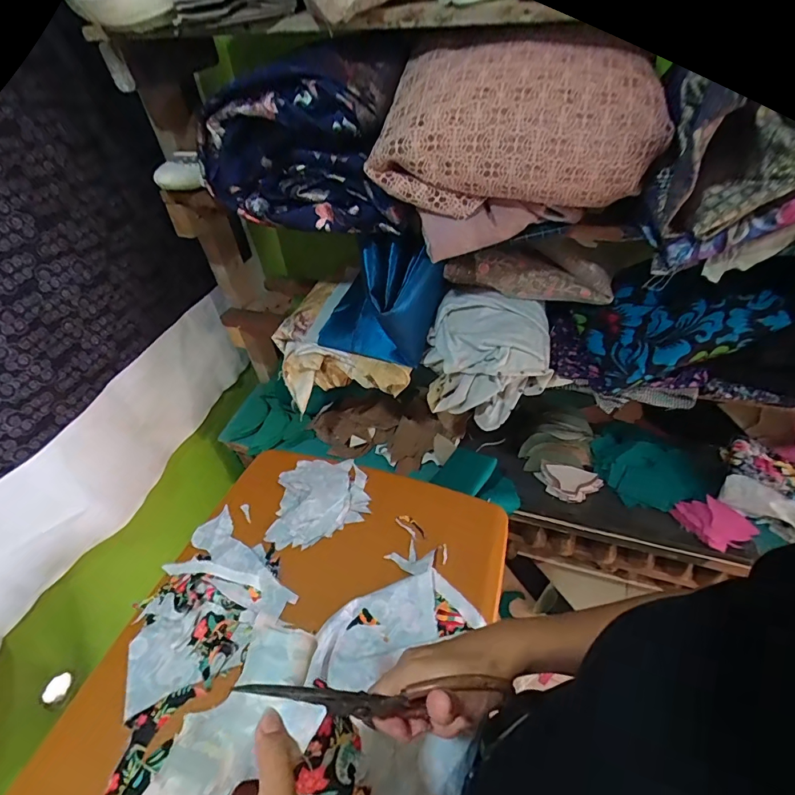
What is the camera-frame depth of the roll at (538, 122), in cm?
51.5
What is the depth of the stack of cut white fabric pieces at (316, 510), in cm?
74.3
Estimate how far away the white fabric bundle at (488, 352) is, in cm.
71.3
